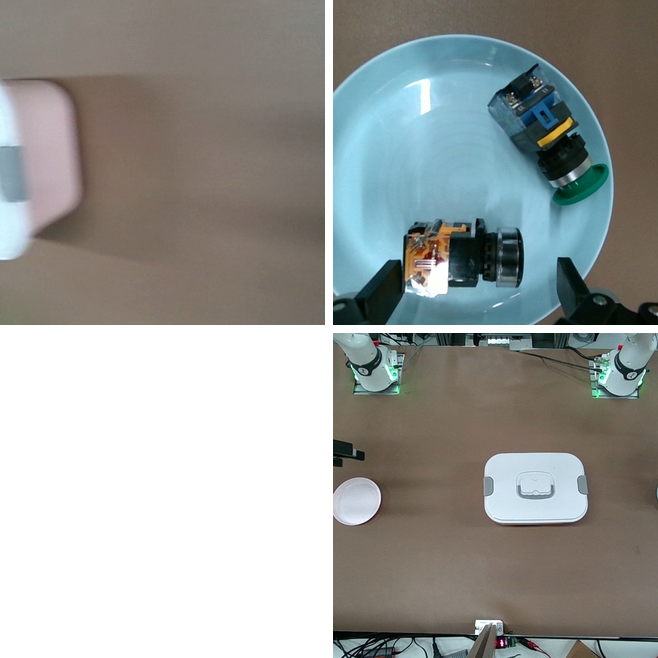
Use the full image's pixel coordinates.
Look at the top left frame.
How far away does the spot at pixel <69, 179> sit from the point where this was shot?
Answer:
61.9 cm
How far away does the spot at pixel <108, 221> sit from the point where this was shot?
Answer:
63.1 cm
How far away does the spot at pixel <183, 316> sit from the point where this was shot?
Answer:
59.9 cm
